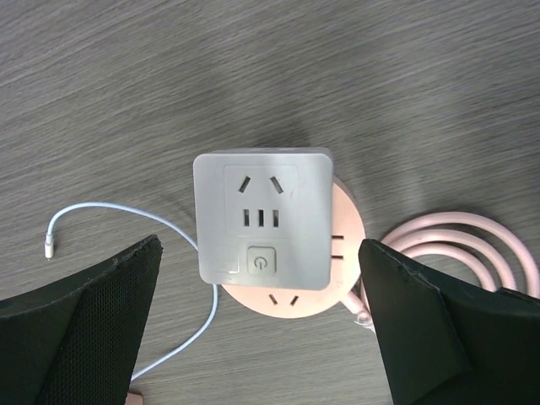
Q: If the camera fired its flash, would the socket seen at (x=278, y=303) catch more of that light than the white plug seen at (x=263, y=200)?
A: no
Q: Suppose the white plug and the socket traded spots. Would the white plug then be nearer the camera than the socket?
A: no
